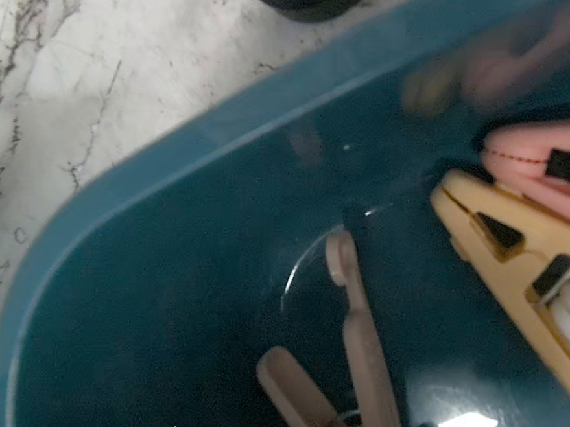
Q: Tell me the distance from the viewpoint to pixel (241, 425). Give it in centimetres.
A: The z-distance from the camera to pixel (241, 425) is 12.0 centimetres.
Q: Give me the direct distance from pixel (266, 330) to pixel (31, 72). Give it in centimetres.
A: The estimated distance from pixel (31, 72) to pixel (266, 330) is 11.5 centimetres.
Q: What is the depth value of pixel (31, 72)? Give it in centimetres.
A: The depth of pixel (31, 72) is 17.1 centimetres.
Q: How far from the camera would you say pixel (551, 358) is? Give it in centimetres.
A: Seen from the camera, pixel (551, 358) lies at a depth of 8.3 centimetres.
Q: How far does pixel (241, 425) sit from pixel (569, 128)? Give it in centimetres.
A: The distance separating pixel (569, 128) and pixel (241, 425) is roughly 10.4 centimetres.
